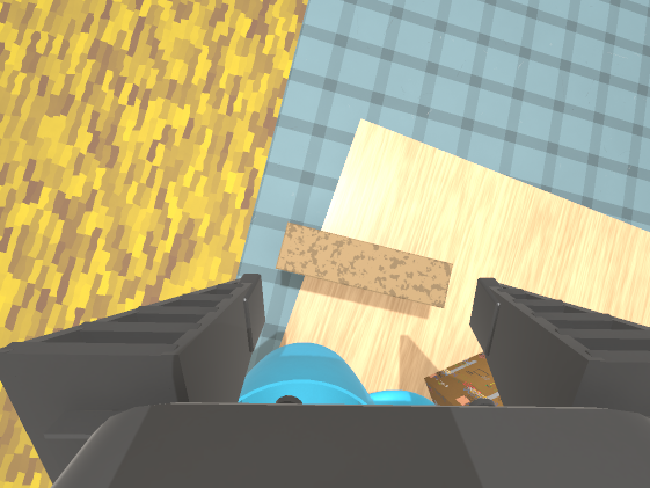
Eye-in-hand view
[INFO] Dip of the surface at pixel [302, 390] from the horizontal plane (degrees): 0 deg
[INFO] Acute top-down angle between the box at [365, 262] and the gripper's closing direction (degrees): 12 deg
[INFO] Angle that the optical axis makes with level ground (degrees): 85 deg
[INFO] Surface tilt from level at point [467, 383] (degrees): 90 deg
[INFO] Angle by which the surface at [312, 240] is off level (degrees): 0 deg
